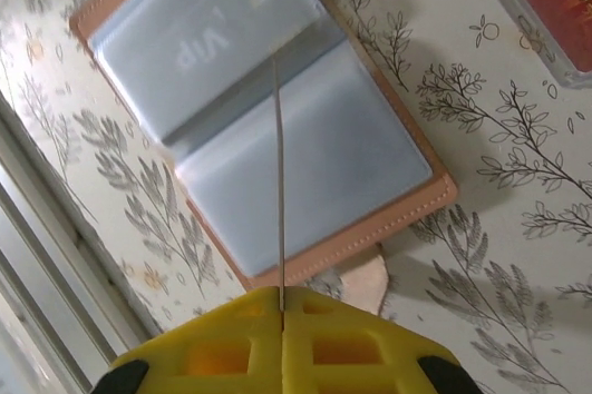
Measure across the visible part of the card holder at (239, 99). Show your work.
Physical span ≈ 9.5 cm
Edge pixels: (165, 149), (347, 28)
Span in pixels = √((347 − 165)² + (149 − 28)²) = 219 px
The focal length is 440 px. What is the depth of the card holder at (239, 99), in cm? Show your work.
Distance = focal length × physical span ÷ span in pixels = 440 × 9.5 ÷ 219 = 19.1 cm
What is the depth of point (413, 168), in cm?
16.7
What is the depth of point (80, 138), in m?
0.22
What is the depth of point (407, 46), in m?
0.17
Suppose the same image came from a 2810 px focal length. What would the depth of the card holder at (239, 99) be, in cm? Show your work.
Distance = focal length × physical span ÷ span in pixels = 2810 × 9.5 ÷ 219 = 121.9 cm
